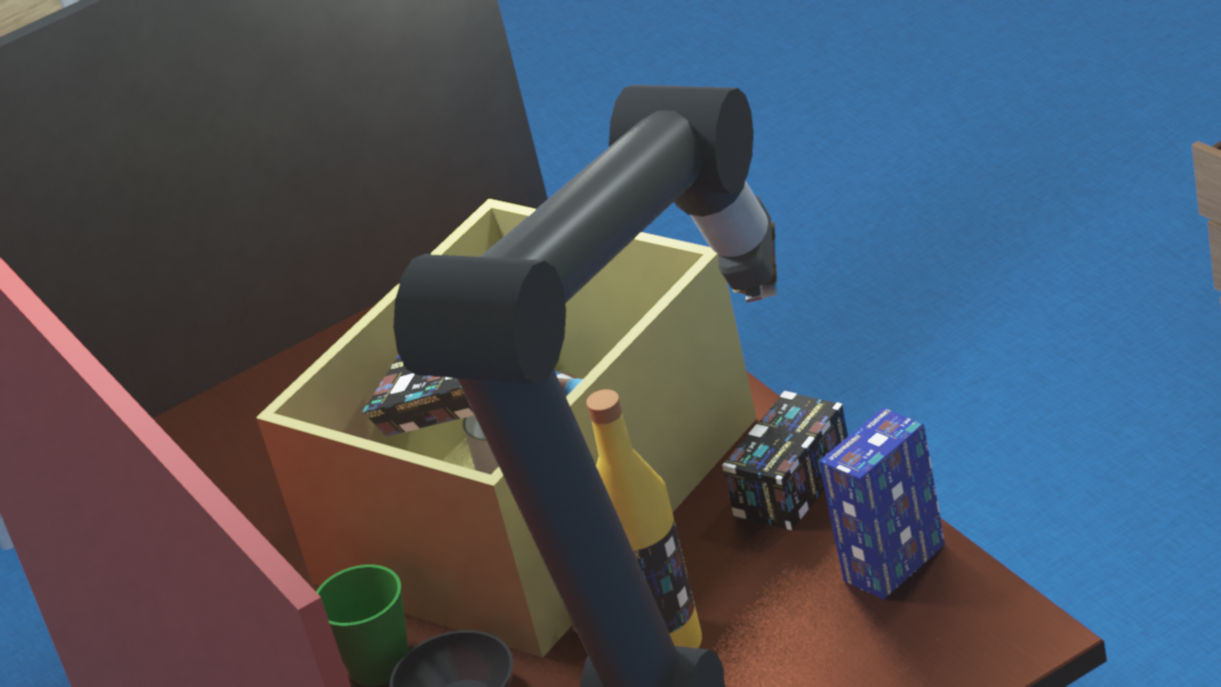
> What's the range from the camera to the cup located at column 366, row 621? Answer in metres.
2.93
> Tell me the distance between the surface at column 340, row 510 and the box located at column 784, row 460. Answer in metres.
0.45
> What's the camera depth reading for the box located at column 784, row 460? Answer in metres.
3.04
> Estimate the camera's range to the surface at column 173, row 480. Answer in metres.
2.48
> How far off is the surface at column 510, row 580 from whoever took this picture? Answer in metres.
2.93
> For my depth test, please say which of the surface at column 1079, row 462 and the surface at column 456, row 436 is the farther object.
surface at column 1079, row 462
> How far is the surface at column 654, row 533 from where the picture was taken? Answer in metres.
2.84
